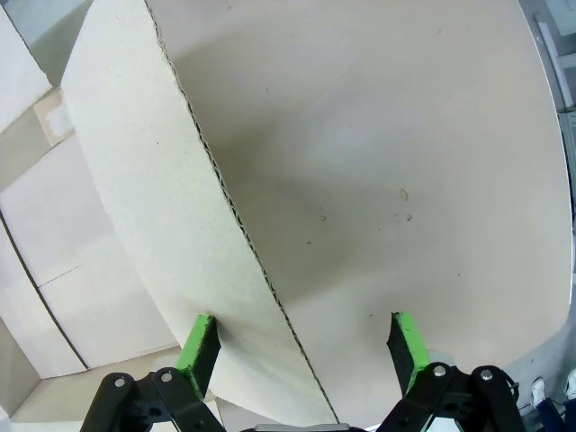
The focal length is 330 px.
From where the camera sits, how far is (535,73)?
247mm

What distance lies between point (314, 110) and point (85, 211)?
9.43 inches

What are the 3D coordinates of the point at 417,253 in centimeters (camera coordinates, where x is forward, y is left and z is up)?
(29.3, -12.3, -2.7)

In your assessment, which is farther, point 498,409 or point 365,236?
point 365,236

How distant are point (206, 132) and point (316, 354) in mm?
242

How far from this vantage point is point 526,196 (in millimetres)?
280

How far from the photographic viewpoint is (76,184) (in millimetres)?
271

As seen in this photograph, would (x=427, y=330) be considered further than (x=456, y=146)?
Yes

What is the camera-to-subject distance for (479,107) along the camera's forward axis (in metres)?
0.259

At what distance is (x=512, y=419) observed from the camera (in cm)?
6.4

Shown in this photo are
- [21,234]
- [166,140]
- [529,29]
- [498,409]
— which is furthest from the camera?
[21,234]

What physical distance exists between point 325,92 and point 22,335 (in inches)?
19.00

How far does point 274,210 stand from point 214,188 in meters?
0.167

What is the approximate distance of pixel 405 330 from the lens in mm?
116

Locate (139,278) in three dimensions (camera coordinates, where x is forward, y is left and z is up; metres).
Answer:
(0.296, 0.147, -0.053)

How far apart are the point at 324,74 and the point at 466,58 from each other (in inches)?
5.60

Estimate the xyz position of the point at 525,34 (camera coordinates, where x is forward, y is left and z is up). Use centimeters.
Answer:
(23.7, -25.4, 20.4)

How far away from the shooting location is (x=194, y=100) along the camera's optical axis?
0.258 meters

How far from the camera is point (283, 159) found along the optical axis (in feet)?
0.893

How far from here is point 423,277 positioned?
0.300 m

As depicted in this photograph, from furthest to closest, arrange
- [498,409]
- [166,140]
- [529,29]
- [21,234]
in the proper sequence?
1. [21,234]
2. [529,29]
3. [166,140]
4. [498,409]

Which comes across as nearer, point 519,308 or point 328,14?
point 328,14

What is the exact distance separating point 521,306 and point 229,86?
1.306 feet
